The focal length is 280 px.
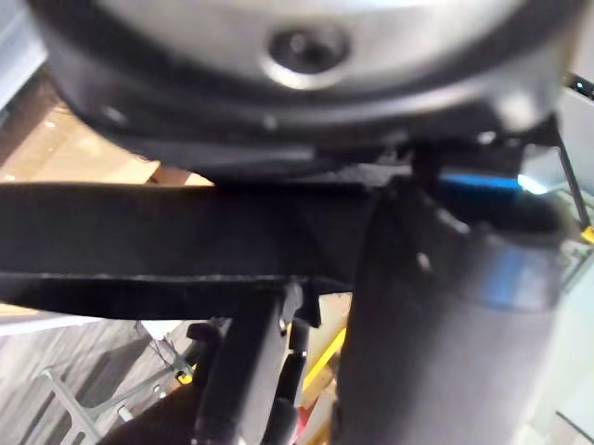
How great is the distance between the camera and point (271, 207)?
0.07 m

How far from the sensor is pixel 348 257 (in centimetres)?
7.1

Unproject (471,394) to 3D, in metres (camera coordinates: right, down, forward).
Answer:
(0.028, 0.028, 0.049)

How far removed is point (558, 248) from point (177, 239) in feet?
0.25

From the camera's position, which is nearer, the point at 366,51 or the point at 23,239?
the point at 366,51

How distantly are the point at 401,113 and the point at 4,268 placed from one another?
0.09 m

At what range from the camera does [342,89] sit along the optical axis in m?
0.05

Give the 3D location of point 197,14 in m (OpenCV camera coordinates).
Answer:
(-0.016, -0.031, 0.038)

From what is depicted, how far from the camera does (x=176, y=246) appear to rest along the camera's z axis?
6.9 centimetres

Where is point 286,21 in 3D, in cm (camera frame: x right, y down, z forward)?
(-0.3, -3.1, 3.9)

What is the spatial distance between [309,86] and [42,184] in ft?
0.25

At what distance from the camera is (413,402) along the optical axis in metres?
0.05

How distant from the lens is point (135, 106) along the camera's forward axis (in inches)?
1.92

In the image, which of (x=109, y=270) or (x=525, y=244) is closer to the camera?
(x=525, y=244)

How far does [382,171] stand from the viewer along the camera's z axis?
0.214 feet

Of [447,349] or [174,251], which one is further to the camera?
[174,251]

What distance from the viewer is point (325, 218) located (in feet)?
0.24

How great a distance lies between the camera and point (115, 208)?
0.07 meters

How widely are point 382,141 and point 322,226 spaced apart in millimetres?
28

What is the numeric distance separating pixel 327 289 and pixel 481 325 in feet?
0.29

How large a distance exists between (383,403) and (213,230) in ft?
0.18
